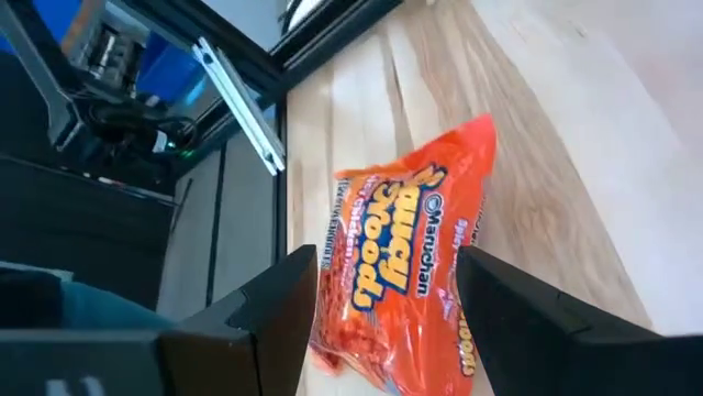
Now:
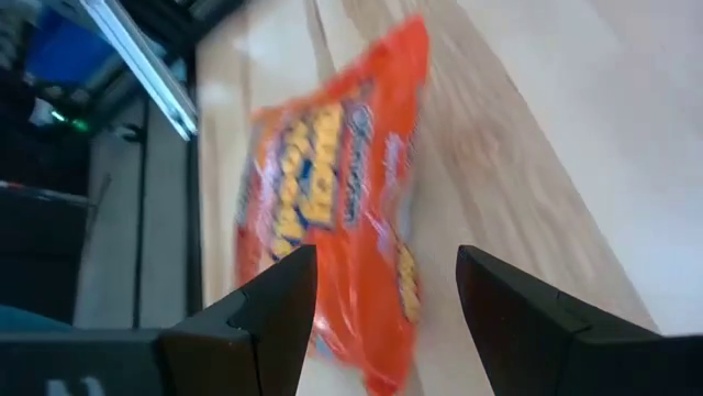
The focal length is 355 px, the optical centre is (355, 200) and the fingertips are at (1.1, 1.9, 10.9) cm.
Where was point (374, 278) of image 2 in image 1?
[439, 340]
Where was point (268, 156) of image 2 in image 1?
[353, 220]
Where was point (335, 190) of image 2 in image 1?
[410, 263]
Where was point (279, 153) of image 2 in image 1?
[363, 219]
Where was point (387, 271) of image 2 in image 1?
[450, 335]
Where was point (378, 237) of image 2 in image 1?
[444, 307]
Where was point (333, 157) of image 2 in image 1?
[410, 234]
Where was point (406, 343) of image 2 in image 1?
[462, 395]
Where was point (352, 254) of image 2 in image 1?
[422, 319]
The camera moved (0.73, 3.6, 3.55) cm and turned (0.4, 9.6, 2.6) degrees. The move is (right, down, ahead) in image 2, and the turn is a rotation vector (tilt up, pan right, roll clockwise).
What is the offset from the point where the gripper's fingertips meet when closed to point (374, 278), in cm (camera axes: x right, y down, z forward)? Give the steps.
Match in image 1: (439, 340)
Lens distortion: small
With the camera's turn undone = (439, 340) rotated by (-0.4, -9.6, -2.6) degrees = (384, 337)
Parallax in y = 337 - 278 = 59 px
Pixels from centre = 337 - 200 = 137 px
Depth = (focal length · move down - pixels from centre · move ahead) / parallax = (355 · 3.6 - 137 · 3.55) / 59 = (1278 - 486.35) / 59 = 791.65 / 59 = 13.4 cm
Right of the camera = (x - centre x) · depth / focal length = (374 - 355) · 13.4 / 355 = 0.7 cm
Down from the camera = (y - centre y) · depth / focal length = (278 - 200) · 13.4 / 355 = 2.9 cm
From the fingertips = (right, down, depth) - fingertips = (0.7, 2.9, 13.4) - (1.1, 1.9, 10.9) = (-0.4, 1.0, 2.5) cm
Between the fingers? no
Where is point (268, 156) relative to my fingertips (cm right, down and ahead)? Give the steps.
Match in image 1: (353, 220)
Lens distortion: small
With the camera's turn undone = (353, 220) rotated by (-0.4, -9.6, -2.6) degrees = (294, 224)
Parallax in y = 224 - 156 = 68 px
Pixels from centre = 224 - 200 = 24 px
Depth = (focal length · move down - pixels from centre · move ahead) / parallax = (355 · 3.6 - 24 · 3.55) / 68 = (1278 - 85.2) / 68 = 1192.8 / 68 = 17.5 cm
Right of the camera = (x - centre x) · depth / focal length = (268 - 355) · 17.5 / 355 = -4.3 cm
Down from the camera = (y - centre y) · depth / focal length = (156 - 200) · 17.5 / 355 = -2.2 cm
From the fingertips = (right, down, depth) - fingertips = (-4.3, -2.2, 17.5) - (1.1, 1.9, 10.9) = (-5.4, -4.1, 6.6) cm
Between the fingers? no
